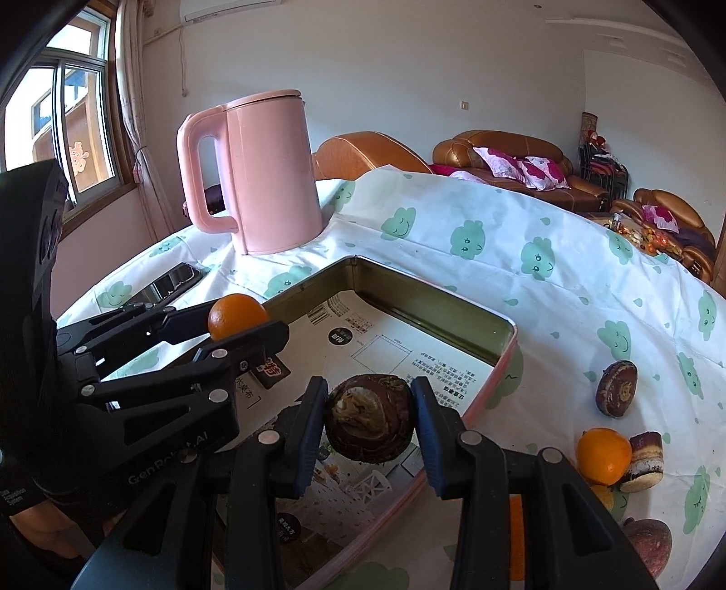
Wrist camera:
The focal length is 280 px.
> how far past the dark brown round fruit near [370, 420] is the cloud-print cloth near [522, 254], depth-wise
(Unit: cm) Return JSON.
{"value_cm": 19.2}
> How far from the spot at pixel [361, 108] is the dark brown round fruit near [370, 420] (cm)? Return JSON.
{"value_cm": 249.3}
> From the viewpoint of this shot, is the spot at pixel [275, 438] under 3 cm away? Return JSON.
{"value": false}
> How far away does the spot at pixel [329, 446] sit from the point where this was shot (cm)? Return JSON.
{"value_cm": 14.9}
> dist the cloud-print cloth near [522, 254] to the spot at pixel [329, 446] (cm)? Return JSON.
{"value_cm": 29.0}
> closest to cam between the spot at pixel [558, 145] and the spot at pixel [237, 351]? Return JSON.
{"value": "spot at pixel [237, 351]"}
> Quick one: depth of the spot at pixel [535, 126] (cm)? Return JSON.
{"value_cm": 235.2}
